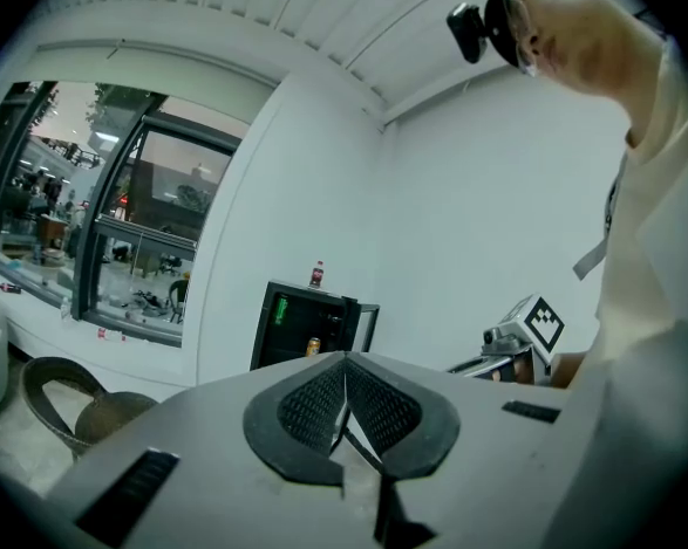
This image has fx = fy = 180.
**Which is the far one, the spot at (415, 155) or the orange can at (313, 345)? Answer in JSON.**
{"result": "spot at (415, 155)"}

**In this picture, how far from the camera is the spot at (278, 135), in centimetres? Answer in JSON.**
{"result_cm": 94.9}

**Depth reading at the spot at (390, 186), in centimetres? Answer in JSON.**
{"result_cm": 127.5}

